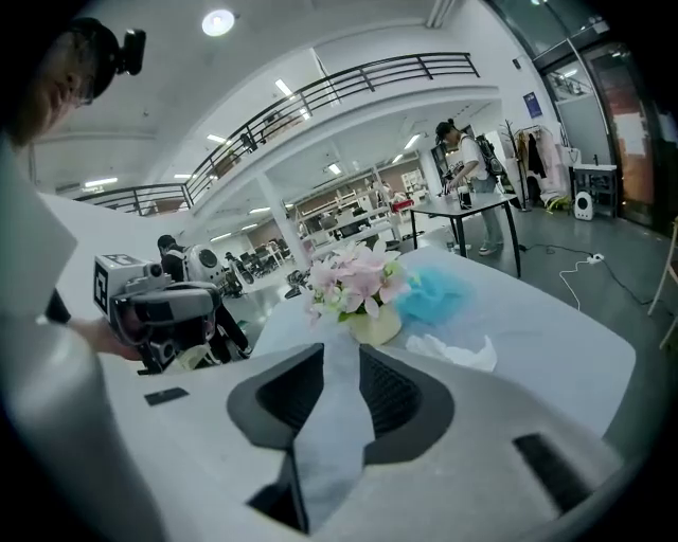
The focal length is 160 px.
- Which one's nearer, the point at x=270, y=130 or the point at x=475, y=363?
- the point at x=475, y=363
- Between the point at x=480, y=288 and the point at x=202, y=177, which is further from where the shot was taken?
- the point at x=202, y=177
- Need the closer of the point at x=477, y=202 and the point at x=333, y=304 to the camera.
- the point at x=333, y=304
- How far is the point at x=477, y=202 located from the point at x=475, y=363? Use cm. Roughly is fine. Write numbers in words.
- one hundred forty centimetres
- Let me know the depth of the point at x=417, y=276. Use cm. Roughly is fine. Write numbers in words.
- thirty-five centimetres
